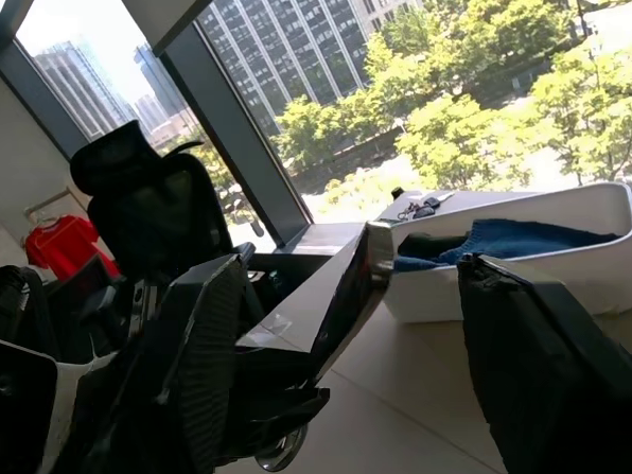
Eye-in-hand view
In this photo, of the spot at pixel 615,211 and the spot at pixel 301,418, the more distant one is the spot at pixel 615,211.
The estimated depth of the spot at pixel 590,321 from the camera is 68 millimetres.
The real-world distance between the spot at pixel 222,220 and the spot at pixel 577,305 is approximately 1067 millimetres.
